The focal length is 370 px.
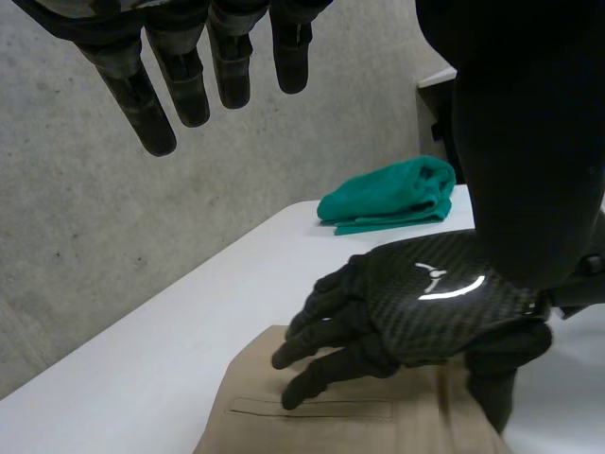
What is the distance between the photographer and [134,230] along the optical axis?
27.30 inches

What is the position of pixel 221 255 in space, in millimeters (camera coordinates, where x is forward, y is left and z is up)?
(805, 177, -56)

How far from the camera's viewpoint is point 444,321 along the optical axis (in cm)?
20.1

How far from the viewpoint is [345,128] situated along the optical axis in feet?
4.006

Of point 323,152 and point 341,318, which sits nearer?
point 341,318

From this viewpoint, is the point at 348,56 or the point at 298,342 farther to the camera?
the point at 348,56

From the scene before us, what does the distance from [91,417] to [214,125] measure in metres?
0.611

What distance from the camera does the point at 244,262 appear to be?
719 mm

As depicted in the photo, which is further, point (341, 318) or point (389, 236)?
point (389, 236)

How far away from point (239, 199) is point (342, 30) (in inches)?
28.64

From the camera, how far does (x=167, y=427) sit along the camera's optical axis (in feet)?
1.210

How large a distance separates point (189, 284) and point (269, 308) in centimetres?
25.9

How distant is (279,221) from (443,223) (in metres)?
0.415

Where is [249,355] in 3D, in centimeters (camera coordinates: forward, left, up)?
(38.1, 5.6, -12.9)

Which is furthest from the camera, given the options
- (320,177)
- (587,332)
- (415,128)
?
(415,128)

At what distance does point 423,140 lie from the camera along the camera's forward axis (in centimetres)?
169.4

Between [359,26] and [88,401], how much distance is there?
132.8cm

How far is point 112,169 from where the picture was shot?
0.664 m

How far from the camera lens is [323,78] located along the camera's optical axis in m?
1.136

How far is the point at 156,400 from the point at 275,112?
30.04 inches

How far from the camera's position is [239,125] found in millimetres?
887

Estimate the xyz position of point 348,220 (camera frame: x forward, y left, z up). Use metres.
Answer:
(0.697, -0.084, 0.017)

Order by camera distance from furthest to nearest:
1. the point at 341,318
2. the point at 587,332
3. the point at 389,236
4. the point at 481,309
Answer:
the point at 389,236 > the point at 587,332 > the point at 341,318 > the point at 481,309
